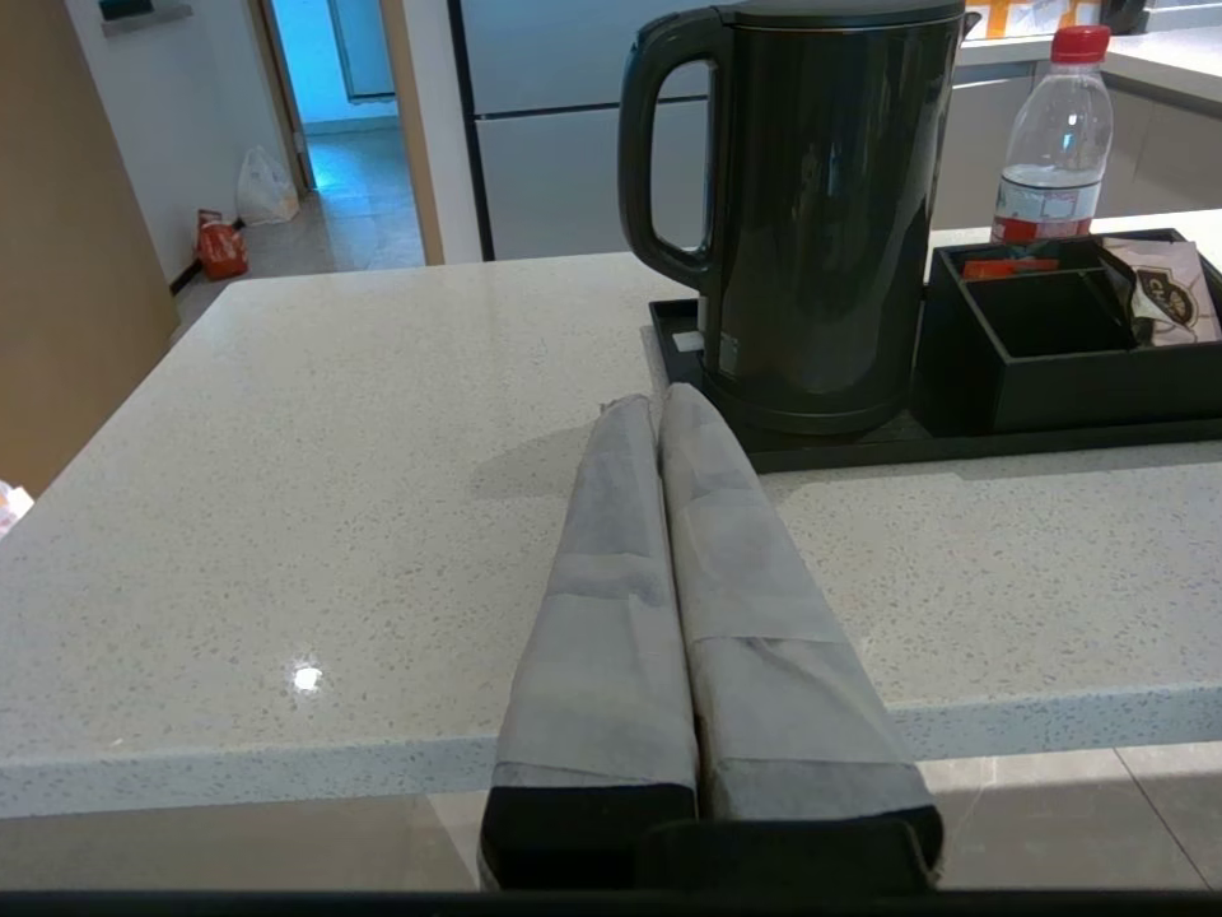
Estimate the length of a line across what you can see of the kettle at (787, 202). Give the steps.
Real span ≈ 18.6 cm
Edges: (619, 176), (928, 224)
Span in the image = √((928 - 619)² + (224 - 176)²) = 313 px
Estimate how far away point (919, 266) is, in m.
0.517
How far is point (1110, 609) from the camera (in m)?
0.412
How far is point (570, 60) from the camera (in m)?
1.900
